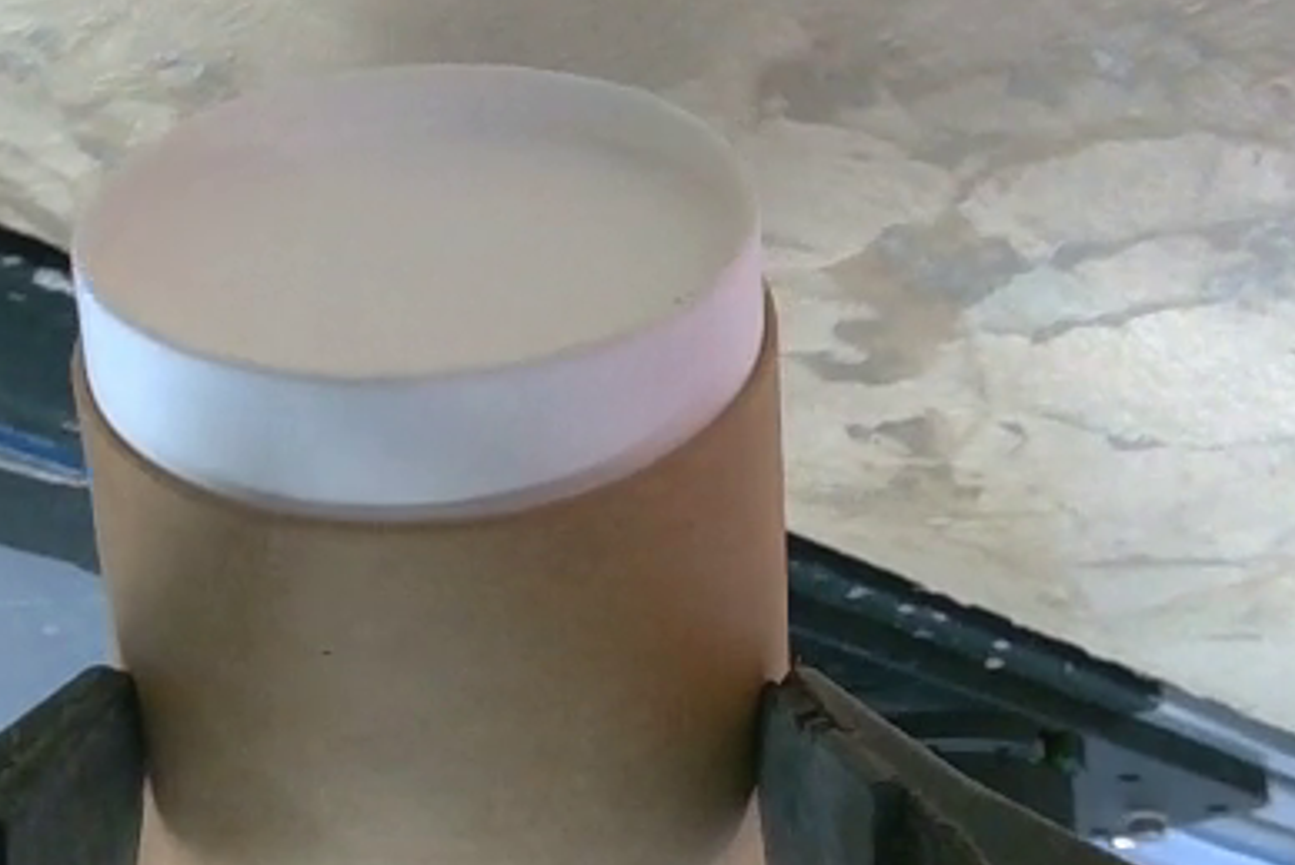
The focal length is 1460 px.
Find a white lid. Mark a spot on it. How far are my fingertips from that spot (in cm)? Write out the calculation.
Where the fingertips would meet: pixel (451, 693), depth ≈ 15.0 cm
White lid: pixel (425, 262), depth ≈ 12.0 cm
Ahead = object depth - fingertip depth = 12.0 - 15.0 = -3.0 cm
Right of the fingertips ≈ -0.2 cm
Down from the fingertips ≈ -3.9 cm
Distance = sqrt(ahead^2 + right^2 + down^2) = sqrt((-3.0)^2 + (-0.2)^2 + (-3.9)^2) = 4.9 cm
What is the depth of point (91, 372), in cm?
12.6
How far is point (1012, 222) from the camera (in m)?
0.216
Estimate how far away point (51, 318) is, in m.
0.262
